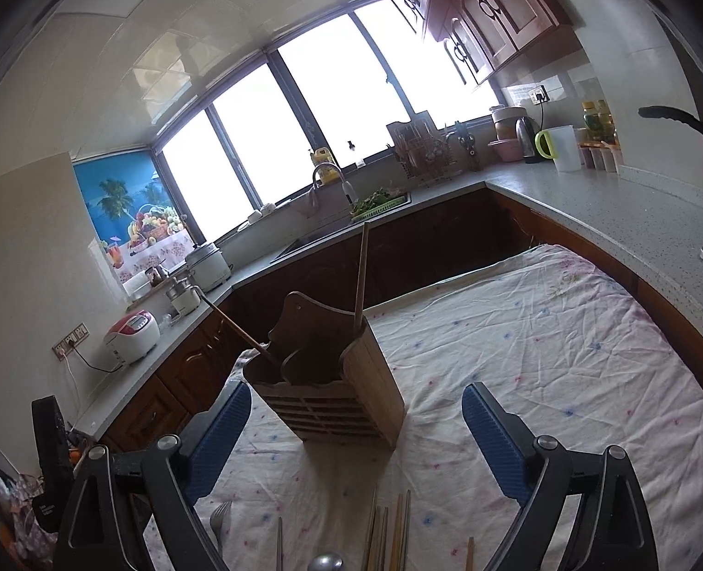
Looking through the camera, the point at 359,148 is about 1.8 metres away.
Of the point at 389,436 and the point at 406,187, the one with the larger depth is the point at 406,187.
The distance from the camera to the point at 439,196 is 1.1 metres.
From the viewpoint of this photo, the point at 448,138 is 1.3 metres away.
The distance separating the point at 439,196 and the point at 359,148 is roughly 0.9 metres.
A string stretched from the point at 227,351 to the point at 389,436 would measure 1.3 metres.
